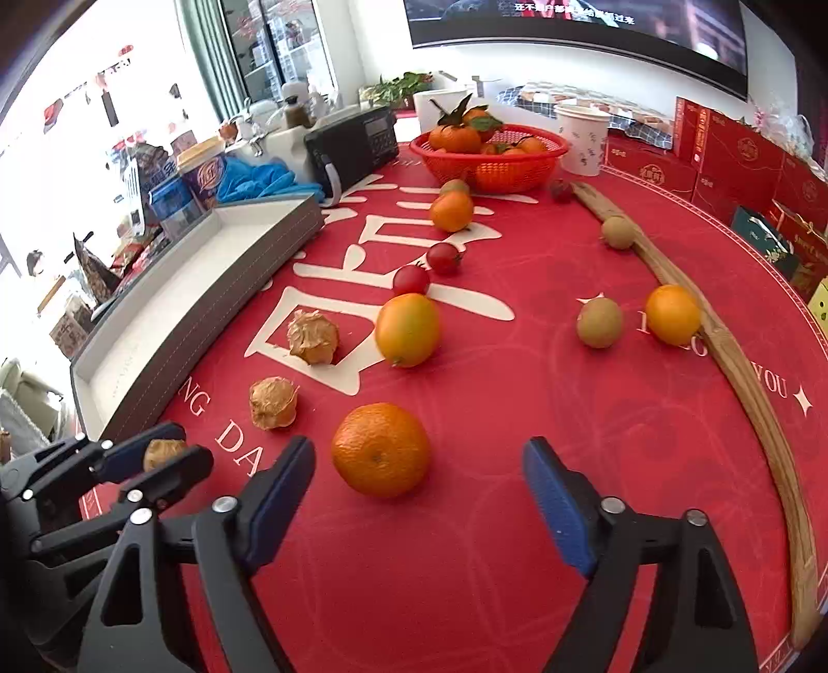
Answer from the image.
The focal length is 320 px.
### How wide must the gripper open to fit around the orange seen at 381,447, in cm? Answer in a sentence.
The orange seen at 381,447 measures 3.7 centimetres across.

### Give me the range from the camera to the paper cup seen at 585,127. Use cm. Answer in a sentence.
From the viewpoint of this photo, the paper cup seen at 585,127 is 25.7 centimetres away.

